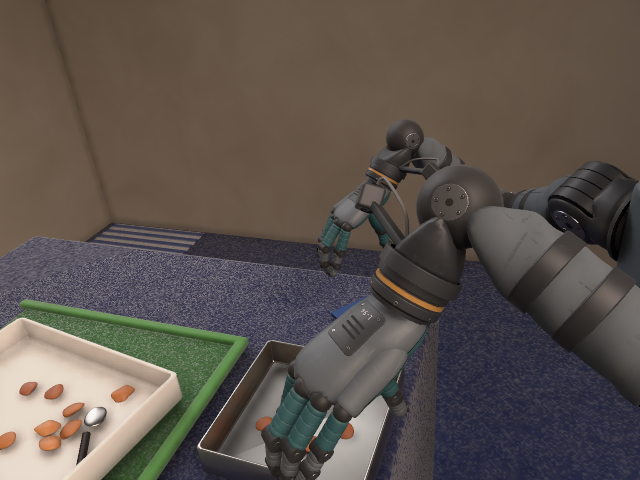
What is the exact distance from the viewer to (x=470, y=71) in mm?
2139

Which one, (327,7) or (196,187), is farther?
(196,187)

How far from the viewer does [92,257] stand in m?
1.340

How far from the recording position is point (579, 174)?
72.0 centimetres

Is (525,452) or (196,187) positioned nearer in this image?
(525,452)

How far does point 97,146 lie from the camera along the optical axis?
116.78 inches

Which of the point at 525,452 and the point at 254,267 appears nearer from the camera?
the point at 254,267

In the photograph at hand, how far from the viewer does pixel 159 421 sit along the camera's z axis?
2.735 ft

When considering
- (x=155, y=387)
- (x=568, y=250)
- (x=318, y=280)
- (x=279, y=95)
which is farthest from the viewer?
(x=279, y=95)

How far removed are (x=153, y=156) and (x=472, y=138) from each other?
64.56 inches

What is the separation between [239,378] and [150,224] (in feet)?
7.785

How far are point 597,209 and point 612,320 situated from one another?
1.308 feet

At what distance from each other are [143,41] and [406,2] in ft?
4.124

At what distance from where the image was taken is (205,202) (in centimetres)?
290.8

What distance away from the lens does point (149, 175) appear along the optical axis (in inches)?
115.95

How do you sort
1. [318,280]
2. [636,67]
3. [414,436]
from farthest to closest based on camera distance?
[636,67] > [318,280] > [414,436]

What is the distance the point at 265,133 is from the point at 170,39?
23.92 inches

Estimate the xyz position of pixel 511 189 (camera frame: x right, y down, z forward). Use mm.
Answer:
(821, -217, 2318)

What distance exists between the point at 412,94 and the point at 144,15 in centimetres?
128.7

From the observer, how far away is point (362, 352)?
1.297 feet

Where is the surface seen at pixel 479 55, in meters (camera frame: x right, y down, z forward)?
(0.619, -0.717, 2.100)

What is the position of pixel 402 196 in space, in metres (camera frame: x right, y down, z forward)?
(0.382, -0.202, 2.505)

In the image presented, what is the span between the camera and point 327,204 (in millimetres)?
2661
